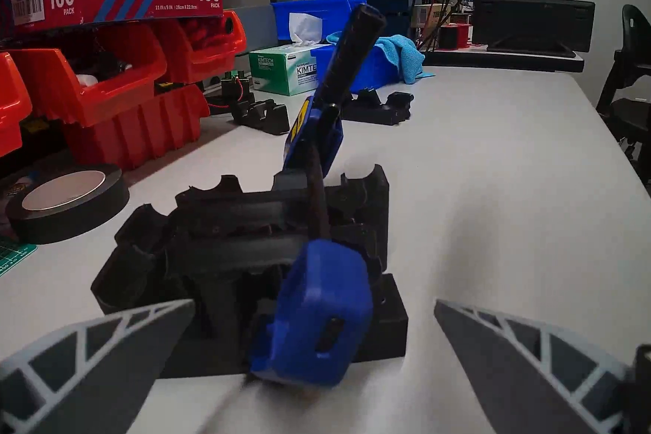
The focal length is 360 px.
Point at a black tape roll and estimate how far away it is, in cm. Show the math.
Pixel: (67, 205)
Endpoints: (11, 226), (124, 182)
Span in the image = sqrt((124 - 11)**2 + (226 - 182)**2) = 121 px
Physical span ~ 10.3 cm
Depth = focal length * physical span / span in the image = 360 * 10.3 / 121 = 30.6 cm
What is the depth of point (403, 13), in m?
0.946
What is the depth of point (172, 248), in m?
0.157
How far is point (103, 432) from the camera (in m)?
0.070
